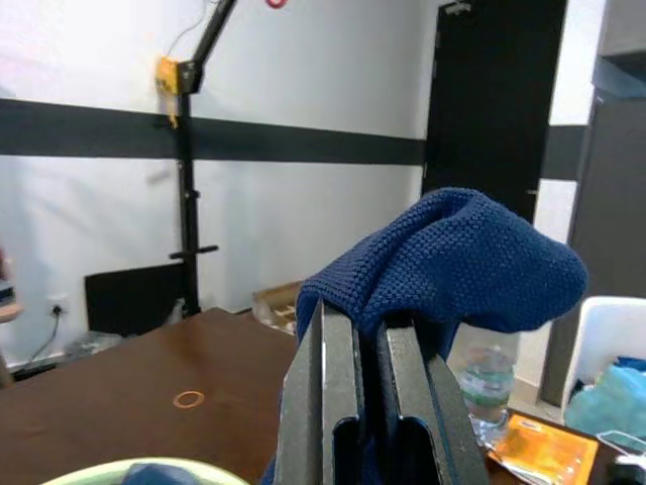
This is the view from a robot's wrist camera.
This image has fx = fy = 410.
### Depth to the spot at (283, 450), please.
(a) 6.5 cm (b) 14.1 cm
a

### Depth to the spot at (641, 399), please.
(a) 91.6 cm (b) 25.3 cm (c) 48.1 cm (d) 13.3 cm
a

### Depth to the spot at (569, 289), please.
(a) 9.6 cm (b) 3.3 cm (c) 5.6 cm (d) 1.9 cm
a

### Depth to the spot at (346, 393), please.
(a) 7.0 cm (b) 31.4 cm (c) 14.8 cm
a

